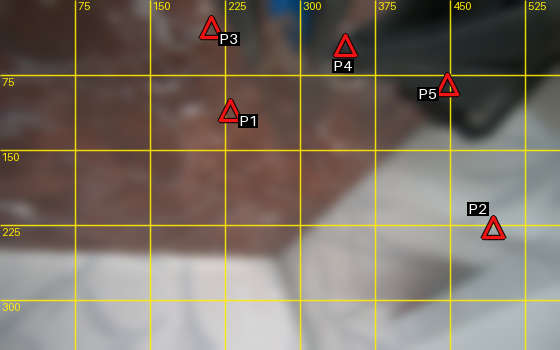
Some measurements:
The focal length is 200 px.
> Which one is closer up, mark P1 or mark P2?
Mark P1 is the nearer one.
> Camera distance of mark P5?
About 9.6 cm.
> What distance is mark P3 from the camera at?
Approximately 24.9 cm.
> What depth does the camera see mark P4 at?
9.4 cm, roughly.
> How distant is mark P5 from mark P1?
Best guess: 29.5 cm.
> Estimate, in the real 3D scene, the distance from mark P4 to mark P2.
Somewhere around 64.8 cm.
